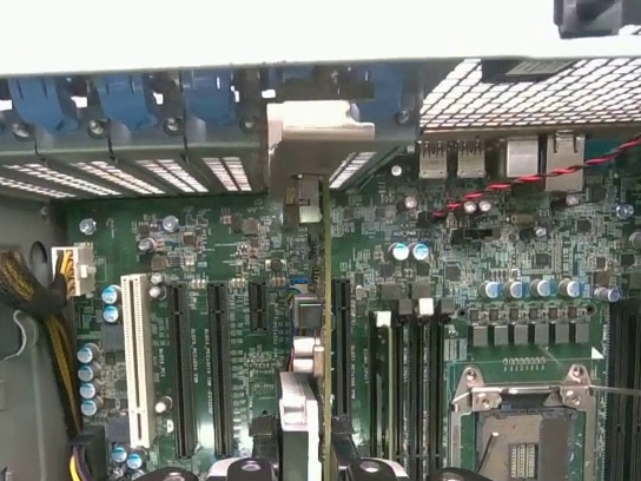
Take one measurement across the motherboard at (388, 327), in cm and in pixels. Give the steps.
Actual size ≈ 27.7 cm
Endpoints: (76, 311), (612, 339)
Size in the image = √((612 − 76)² + (339 − 311)²) = 537 px
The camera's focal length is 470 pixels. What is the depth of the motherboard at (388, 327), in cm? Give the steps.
Distance = focal length × actual size / size in the image = 470 × 27.7 / 537 = 24.2 cm
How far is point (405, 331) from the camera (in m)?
0.24
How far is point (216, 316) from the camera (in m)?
0.23
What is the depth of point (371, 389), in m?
0.24
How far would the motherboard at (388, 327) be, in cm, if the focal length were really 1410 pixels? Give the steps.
Distance = focal length × actual size / size in the image = 1410 × 27.7 / 537 = 72.7 cm
